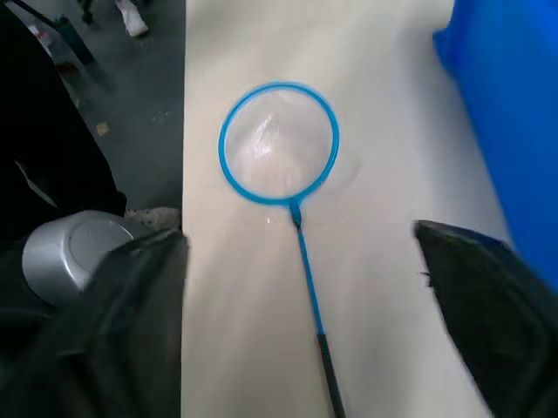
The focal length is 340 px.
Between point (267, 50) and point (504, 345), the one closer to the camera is point (504, 345).
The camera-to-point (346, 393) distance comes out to 138 mm.
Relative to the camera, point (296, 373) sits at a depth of 146 mm.
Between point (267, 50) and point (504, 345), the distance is 259 mm.
